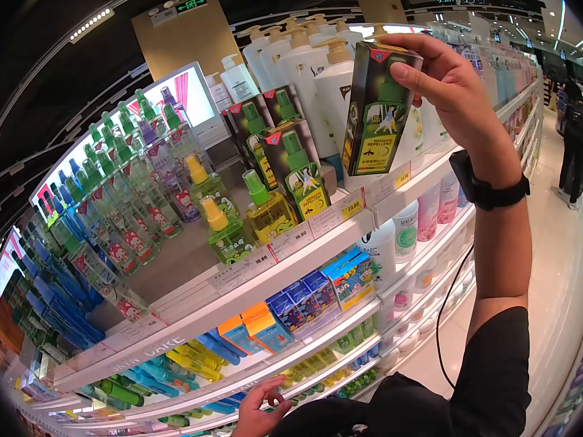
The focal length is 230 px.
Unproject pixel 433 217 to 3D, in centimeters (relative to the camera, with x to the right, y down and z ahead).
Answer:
(37.5, -0.4, 51.0)

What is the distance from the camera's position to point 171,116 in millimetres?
314

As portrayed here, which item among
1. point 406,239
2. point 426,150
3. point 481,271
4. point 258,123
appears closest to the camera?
point 481,271

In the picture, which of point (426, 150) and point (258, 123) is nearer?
point (258, 123)

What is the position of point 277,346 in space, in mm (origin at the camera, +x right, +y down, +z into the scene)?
(-32, 272, 422)

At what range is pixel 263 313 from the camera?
0.403 metres

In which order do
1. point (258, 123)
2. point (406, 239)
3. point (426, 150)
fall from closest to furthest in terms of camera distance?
point (258, 123), point (426, 150), point (406, 239)

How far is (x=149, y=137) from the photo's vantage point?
313 millimetres

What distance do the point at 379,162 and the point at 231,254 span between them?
0.219 metres

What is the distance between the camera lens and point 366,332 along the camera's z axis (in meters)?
0.619

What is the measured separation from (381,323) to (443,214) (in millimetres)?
405

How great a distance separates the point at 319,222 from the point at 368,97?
177mm

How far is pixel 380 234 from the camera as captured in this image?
417mm

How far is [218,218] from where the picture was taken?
267 mm

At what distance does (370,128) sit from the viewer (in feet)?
0.671

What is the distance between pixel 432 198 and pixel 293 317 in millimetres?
426

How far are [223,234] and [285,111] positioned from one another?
0.706 feet

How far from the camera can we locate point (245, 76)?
1.893ft

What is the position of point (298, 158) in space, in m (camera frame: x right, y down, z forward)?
(0.009, -0.074, 0.270)

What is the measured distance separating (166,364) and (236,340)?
20.1 centimetres

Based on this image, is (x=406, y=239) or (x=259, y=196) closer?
(x=259, y=196)

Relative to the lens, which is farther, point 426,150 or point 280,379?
point 426,150

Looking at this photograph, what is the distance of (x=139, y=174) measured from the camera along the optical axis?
0.317 meters
